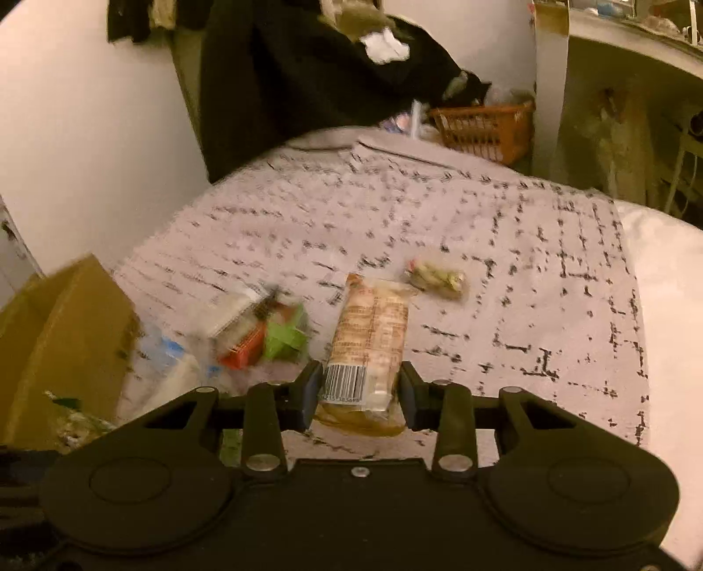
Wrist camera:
What is the Euclidean distance between the surface at (573, 422) and the surface at (423, 82), in cm?
60.7

Which is closer to where the photo was taken from, the surface at (137, 125) or the surface at (573, 422)?
surface at (573, 422)

From the surface at (118, 328), how far is the surface at (453, 432), in cm?
29.8

